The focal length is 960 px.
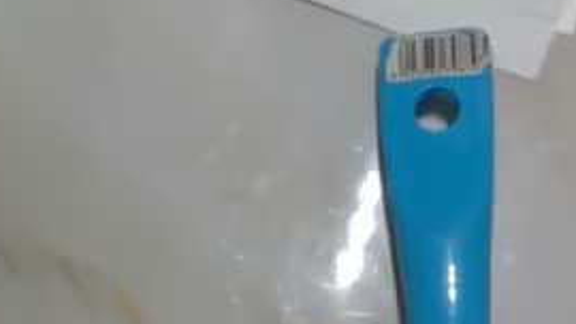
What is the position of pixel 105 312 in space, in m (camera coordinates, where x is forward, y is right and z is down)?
(0.229, -0.044, 0.036)

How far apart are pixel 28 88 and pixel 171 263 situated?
56mm

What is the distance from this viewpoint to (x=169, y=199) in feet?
0.765

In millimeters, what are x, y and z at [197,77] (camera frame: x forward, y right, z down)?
(238, -22, -20)

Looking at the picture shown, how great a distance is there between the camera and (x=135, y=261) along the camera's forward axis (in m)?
0.231

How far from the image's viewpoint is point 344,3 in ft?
0.784

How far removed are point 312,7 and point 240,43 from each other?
0.065ft

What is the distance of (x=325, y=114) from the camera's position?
0.235m

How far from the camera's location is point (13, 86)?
24.0cm

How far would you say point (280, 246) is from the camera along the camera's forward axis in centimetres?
23.0

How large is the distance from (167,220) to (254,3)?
0.189 ft

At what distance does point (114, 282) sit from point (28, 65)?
2.29 inches

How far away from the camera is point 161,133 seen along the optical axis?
236mm

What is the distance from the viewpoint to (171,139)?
0.236 metres

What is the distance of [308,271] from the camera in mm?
228

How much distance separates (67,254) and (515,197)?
0.108 meters

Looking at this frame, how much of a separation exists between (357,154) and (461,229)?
57mm

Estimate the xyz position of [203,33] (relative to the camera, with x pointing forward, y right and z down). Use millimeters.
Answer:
(240, -21, -31)
